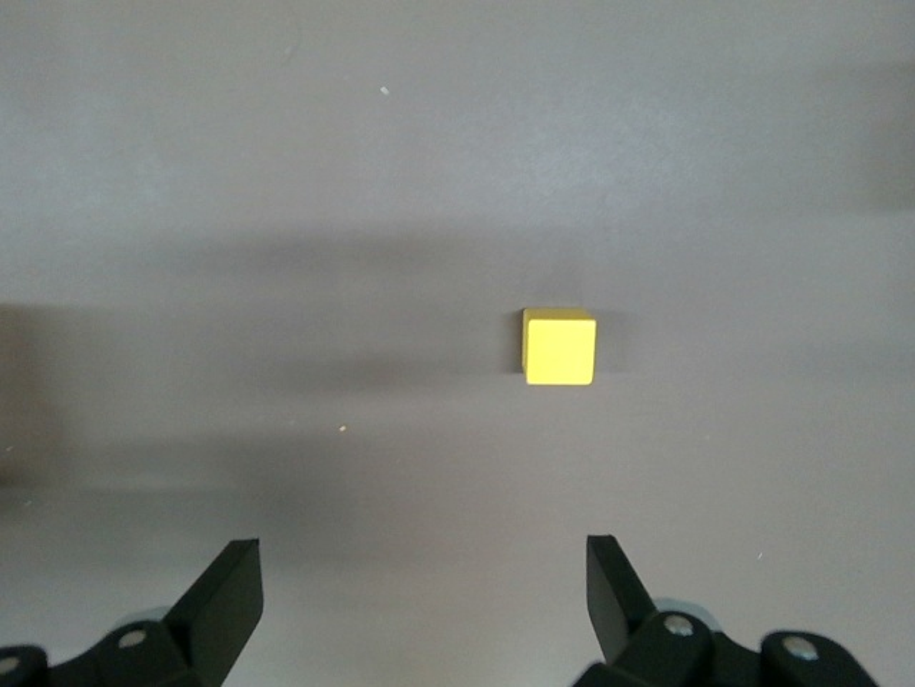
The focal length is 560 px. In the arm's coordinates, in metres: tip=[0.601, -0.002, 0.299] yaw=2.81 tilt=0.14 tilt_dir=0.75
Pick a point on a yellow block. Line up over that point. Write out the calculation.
Yellow block: at (561, 335)
Where the gripper would land: (467, 331)
Error right in the image ≈ 0.070 m
Error up in the image ≈ 0.007 m
Image right, in the arm's axes = (cos(yaw), sin(yaw)) = (cos(2.81), sin(2.81)) = (-0.946, 0.326)
Image up, in the arm's axes = (-sin(yaw), cos(yaw)) = (-0.326, -0.946)
Move = error right × image right + error up × image up = 0.070 × (-0.946, 0.326) + 0.007 × (-0.326, -0.946) = (-0.069, 0.016) m
New position = tip + move = (0.601, -0.002) + (-0.069, 0.016) = (0.532, 0.014) m
Length of the move = √((-0.069)² + 0.016²) = 0.071 m
Lined up before the move (within 0.02 m)? 0.071 ≥ 0.02, so no
